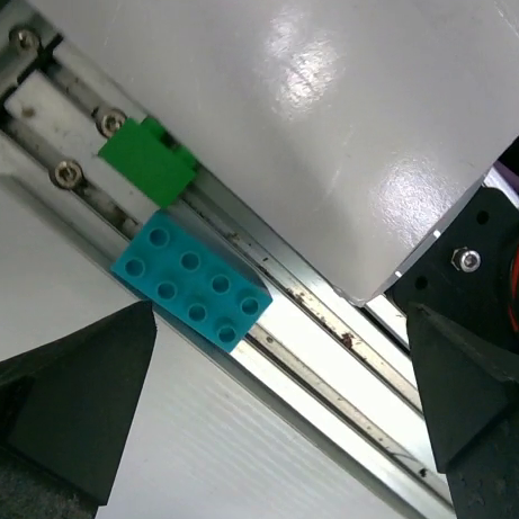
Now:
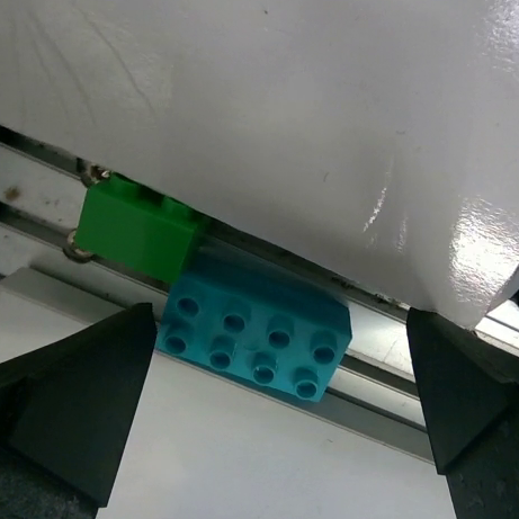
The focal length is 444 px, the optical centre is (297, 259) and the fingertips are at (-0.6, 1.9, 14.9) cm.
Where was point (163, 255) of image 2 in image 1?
[167, 185]
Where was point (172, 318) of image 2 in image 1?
[141, 243]
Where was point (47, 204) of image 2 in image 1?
[57, 131]
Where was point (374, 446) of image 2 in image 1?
[262, 409]
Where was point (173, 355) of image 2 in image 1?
[124, 279]
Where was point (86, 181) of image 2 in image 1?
[98, 126]
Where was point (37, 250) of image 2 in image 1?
[25, 166]
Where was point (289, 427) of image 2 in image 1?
[195, 373]
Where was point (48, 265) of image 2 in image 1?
[30, 182]
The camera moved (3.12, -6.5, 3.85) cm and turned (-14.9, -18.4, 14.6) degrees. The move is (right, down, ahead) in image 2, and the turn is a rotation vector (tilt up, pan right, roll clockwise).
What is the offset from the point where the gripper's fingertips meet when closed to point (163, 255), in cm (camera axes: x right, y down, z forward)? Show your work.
Same point in image 1: (167, 185)
Lens distortion: small
Without the rotation = (167, 185) rotated by (14.9, 18.4, -14.6) degrees = (279, 84)
Disparity in y = 84 - 255 = -171 px
Pixels from centre = 84 - 259 = -175 px
Depth = (focal length · move down - pixels from centre · move ahead) / disparity = (444 · (-6.5) - (-175) · 3.85) / (-171) = (-2886 - (-673.75)) / (-171) = -2212.25 / (-171) = 12.9 cm
Right of the camera = (x - centre x) · depth / focal length = (163 - 297) · 12.9 / 444 = -3.9 cm
Down from the camera = (y - centre y) · depth / focal length = (255 - 259) · 12.9 / 444 = -0.1 cm
Offset = (right, down, depth) - fingertips = (-3.9, -0.1, 12.9) - (-0.6, 1.9, 14.9) = (-3.3, -2.0, -2.0) cm
Between the fingers? no
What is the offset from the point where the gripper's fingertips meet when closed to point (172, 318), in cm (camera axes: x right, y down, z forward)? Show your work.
Same point in image 1: (141, 243)
Lens distortion: small
Without the rotation = (141, 243) rotated by (14.9, 18.4, -14.6) degrees = (273, 150)
Disparity in y = 150 - 318 = -168 px
Pixels from centre = 150 - 259 = -109 px
Depth = (focal length · move down - pixels from centre · move ahead) / disparity = (444 · (-6.5) - (-109) · 3.85) / (-168) = (-2886 - (-419.65)) / (-168) = -2466.35 / (-168) = 14.7 cm
Right of the camera = (x - centre x) · depth / focal length = (172 - 297) · 14.7 / 444 = -4.1 cm
Down from the camera = (y - centre y) · depth / focal length = (318 - 259) · 14.7 / 444 = 2.0 cm
Offset = (right, down, depth) - fingertips = (-4.1, 2.0, 14.7) - (-0.6, 1.9, 14.9) = (-3.5, 0.1, -0.2) cm
Between the fingers? maybe
